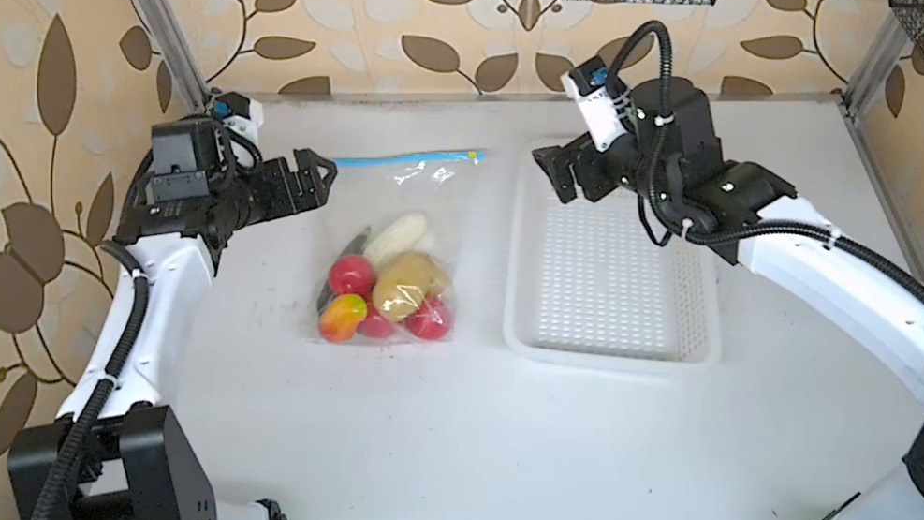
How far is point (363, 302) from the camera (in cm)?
88.8
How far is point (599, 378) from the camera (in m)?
0.905
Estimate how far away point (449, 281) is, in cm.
99.4
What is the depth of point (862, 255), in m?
0.513
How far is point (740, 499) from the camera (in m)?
0.828
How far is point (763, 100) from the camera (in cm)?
122.8
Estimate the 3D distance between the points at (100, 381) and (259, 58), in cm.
84.5
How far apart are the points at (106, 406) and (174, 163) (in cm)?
25.9
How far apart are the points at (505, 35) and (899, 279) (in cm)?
77.3
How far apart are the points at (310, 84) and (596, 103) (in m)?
0.683
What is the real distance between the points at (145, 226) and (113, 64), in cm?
54.3
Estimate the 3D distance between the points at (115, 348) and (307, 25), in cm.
76.2
